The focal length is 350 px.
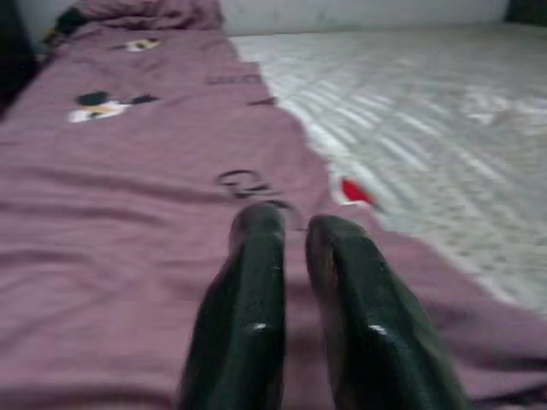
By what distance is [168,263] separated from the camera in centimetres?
23.6

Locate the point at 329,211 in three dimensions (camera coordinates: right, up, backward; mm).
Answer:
(43, -6, -283)

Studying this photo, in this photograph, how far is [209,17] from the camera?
1.090m

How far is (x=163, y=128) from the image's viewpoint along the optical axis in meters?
0.466

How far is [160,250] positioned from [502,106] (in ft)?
1.926

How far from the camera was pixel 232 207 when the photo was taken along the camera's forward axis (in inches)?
11.57

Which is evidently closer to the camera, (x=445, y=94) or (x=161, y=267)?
(x=161, y=267)

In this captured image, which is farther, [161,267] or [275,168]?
[275,168]

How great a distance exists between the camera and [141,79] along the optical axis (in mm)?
664

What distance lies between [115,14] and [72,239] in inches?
41.03

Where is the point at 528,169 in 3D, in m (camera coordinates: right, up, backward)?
(0.286, 0.039, -0.393)

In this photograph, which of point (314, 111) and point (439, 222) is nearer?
point (439, 222)

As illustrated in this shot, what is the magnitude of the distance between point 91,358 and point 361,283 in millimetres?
159

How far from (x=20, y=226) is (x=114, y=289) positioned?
0.126 m

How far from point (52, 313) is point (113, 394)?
73 millimetres

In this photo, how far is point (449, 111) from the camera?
55.3 centimetres

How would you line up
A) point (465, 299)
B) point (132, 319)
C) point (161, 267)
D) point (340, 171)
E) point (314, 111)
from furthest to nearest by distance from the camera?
point (314, 111), point (340, 171), point (161, 267), point (132, 319), point (465, 299)

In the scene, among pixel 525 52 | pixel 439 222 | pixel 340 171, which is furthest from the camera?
pixel 525 52

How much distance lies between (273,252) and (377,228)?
0.712 ft

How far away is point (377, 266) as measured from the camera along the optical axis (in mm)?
66

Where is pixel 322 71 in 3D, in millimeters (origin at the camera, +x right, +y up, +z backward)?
(105, 299, -785)

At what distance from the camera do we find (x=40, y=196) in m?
0.313

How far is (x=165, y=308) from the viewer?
0.195 m
